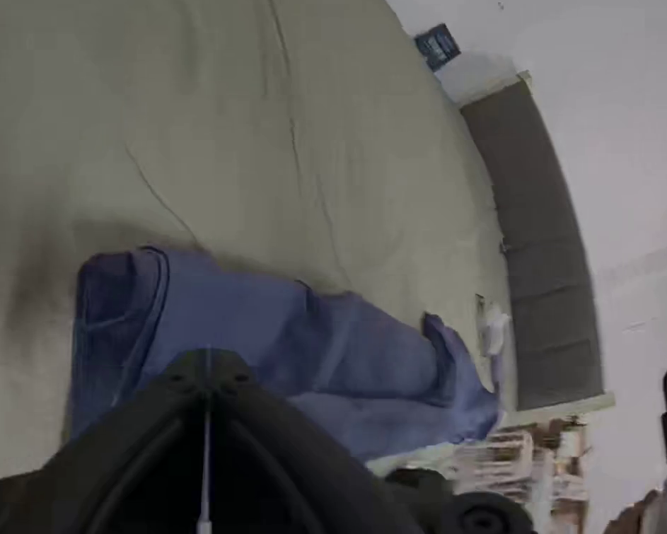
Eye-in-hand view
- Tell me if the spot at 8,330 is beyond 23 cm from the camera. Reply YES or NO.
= NO
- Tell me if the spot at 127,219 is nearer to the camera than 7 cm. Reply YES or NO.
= NO
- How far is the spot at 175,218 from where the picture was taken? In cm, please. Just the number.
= 20.2
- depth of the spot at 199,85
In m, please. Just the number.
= 0.233
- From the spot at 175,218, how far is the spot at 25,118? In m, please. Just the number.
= 0.094
